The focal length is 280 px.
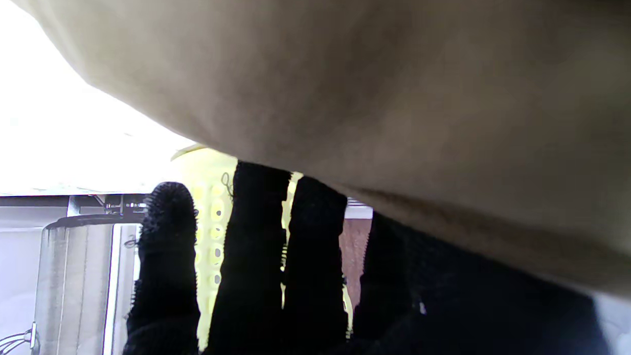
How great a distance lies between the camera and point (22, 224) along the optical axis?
14.37 inches

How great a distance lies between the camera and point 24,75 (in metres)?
0.131

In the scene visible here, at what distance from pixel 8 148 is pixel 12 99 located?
9.6cm

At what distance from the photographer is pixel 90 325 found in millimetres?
379

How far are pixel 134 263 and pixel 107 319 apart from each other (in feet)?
0.274

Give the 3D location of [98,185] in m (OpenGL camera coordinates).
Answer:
(-0.283, -0.011, -0.352)

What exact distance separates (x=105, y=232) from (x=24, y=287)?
0.114 meters

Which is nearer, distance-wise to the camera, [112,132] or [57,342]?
[112,132]

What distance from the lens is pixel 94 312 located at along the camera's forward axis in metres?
0.385

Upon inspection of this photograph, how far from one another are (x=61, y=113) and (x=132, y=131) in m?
0.043

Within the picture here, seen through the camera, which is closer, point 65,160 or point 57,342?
point 65,160

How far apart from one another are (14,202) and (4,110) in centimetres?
31.6

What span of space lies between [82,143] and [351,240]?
46.9 cm

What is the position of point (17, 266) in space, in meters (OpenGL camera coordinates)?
(-0.406, -0.121, -0.354)

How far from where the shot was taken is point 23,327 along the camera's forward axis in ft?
1.139

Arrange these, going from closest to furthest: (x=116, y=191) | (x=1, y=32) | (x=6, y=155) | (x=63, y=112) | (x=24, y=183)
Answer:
1. (x=1, y=32)
2. (x=63, y=112)
3. (x=6, y=155)
4. (x=24, y=183)
5. (x=116, y=191)

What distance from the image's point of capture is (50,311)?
1.190 ft

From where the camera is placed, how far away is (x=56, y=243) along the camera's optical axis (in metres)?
0.381

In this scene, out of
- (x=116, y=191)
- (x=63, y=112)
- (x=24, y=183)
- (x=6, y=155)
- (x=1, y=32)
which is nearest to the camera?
(x=1, y=32)

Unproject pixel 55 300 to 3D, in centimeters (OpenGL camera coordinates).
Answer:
(-36.4, -17.2, -36.8)

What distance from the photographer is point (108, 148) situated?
23.3 centimetres

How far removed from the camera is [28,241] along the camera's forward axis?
36.6 cm

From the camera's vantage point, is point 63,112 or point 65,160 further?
point 65,160
